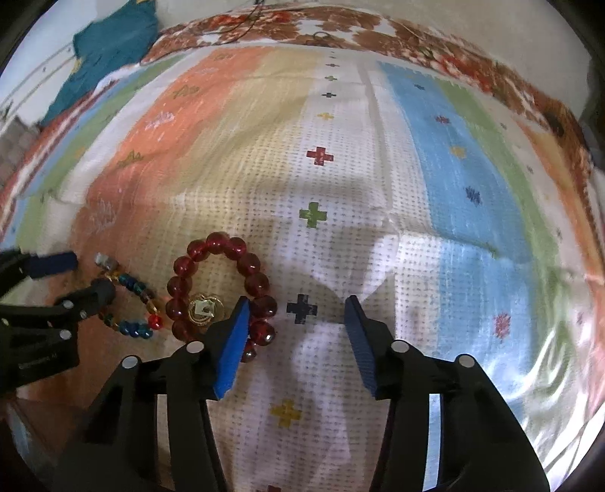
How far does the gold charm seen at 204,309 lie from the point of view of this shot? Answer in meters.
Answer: 0.116 m
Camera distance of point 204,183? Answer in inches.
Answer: 6.0 in
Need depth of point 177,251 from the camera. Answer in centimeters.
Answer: 13.2 cm
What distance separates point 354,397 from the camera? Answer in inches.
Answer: 3.7 in
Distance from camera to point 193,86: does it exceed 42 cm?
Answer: nope
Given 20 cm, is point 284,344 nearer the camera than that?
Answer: yep
